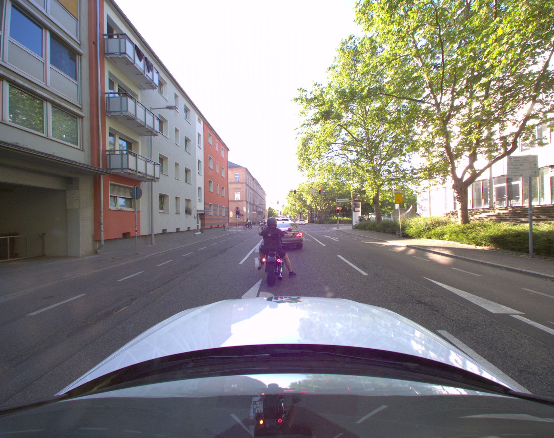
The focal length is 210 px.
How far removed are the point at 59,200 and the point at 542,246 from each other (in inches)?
740

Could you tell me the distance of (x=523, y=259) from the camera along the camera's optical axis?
6.82 meters

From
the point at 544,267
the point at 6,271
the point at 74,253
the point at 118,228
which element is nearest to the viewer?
the point at 544,267

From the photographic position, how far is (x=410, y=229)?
46.4 ft

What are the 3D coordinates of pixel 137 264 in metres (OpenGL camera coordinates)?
(-5.56, -1.78, -8.04)

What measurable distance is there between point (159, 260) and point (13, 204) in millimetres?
7114

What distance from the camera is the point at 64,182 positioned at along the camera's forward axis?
8770 millimetres

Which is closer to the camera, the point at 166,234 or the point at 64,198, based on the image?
the point at 64,198

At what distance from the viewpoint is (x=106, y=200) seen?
394 inches

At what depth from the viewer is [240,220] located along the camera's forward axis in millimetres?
48687

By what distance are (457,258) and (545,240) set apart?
8.41 feet

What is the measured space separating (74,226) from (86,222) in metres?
0.43

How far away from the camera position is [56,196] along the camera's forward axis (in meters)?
9.08

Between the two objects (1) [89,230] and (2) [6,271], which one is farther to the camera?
(1) [89,230]

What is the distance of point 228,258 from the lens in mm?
8509

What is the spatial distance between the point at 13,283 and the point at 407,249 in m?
14.1

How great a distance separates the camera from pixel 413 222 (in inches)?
570

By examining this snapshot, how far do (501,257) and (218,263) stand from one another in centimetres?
1011

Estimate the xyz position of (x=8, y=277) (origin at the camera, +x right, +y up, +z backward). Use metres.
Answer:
(-7.84, -1.69, -5.96)

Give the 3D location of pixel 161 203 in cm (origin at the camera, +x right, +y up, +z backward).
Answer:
(-886, 100, -1533)

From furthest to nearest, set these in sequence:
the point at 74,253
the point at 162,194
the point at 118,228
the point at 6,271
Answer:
the point at 162,194 > the point at 118,228 > the point at 74,253 > the point at 6,271

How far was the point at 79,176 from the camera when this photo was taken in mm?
8829
